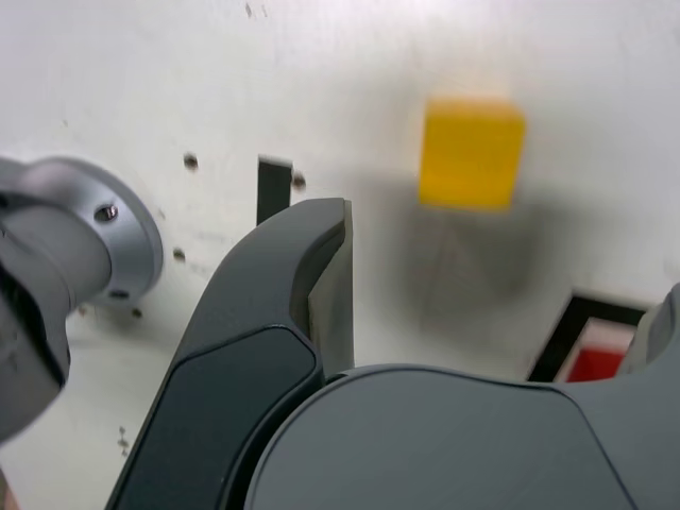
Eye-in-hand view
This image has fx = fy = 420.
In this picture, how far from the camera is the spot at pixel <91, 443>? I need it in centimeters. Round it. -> 41 centimeters from the camera.
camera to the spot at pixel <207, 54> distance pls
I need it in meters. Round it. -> Roughly 0.21 meters from the viewpoint.
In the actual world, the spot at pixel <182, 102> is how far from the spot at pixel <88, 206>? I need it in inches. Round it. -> About 3 inches.
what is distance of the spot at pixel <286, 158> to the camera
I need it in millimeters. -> I'd say 228 millimeters.
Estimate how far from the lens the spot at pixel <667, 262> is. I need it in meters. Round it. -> 0.22 meters or so.
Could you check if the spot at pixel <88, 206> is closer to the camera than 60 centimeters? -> Yes
